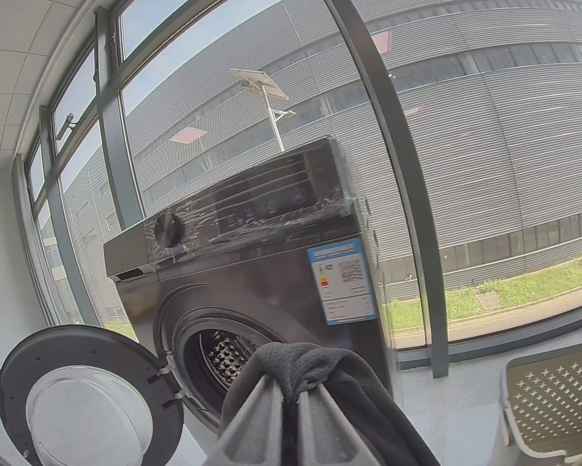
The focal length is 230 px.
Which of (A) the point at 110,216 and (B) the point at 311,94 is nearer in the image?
(B) the point at 311,94

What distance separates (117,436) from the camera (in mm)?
299

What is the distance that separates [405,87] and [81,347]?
3.962 feet

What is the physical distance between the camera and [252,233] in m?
0.312

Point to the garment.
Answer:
(391, 444)

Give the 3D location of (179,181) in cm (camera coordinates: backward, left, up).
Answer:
(-120.7, 61.1, 29.2)

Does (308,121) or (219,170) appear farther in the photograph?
(219,170)

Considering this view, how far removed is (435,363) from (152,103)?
2.016m

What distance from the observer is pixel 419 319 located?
0.840 m

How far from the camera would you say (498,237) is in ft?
2.321

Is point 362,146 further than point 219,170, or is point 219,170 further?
point 219,170

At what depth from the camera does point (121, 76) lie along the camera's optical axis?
1228mm

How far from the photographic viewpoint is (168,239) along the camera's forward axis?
0.362 m

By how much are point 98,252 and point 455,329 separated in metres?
2.594

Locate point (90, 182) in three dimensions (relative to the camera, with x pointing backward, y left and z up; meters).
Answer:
(-1.616, 1.719, 0.469)

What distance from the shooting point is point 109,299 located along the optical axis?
1.744 meters

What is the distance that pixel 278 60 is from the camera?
3.034 ft

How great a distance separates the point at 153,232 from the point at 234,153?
0.752 metres
